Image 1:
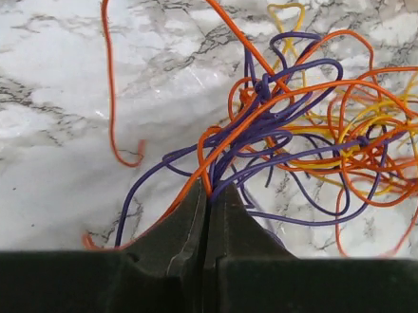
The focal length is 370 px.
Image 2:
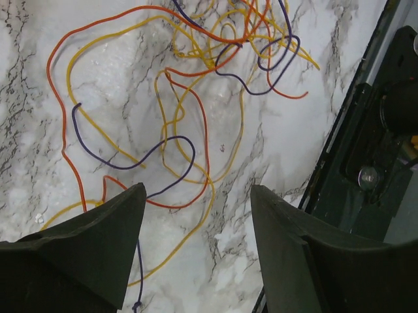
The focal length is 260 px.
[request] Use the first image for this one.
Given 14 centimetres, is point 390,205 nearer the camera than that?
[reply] No.
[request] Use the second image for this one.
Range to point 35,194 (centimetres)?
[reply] 18.7
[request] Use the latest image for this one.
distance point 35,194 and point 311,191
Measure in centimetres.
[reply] 25.6
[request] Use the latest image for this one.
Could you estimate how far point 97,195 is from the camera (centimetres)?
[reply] 20.2
